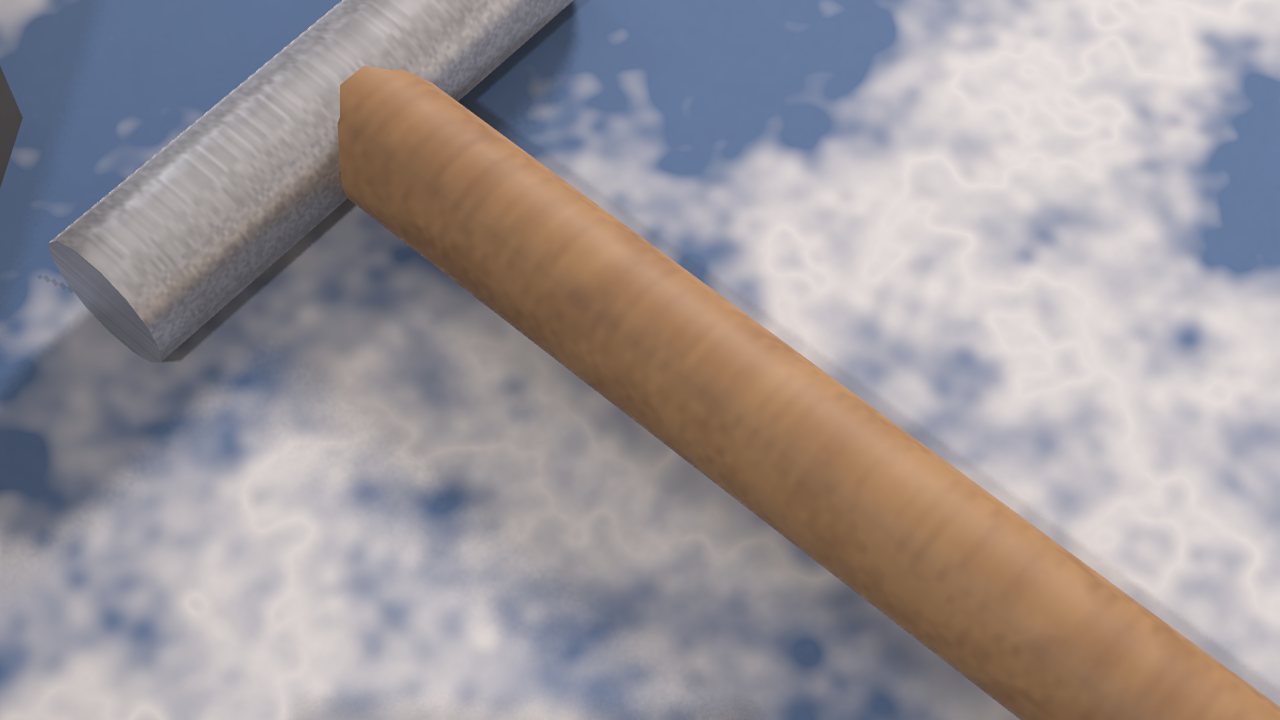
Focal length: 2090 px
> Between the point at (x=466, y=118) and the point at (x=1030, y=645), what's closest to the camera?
point at (x=1030, y=645)
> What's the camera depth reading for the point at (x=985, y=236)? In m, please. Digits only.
0.371
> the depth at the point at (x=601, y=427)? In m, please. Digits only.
0.352
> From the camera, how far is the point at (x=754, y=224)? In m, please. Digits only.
0.373
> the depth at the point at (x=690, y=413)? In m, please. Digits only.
0.330
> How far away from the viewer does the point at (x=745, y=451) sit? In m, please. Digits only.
0.326
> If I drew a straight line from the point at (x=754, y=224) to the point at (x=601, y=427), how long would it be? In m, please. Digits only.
0.049
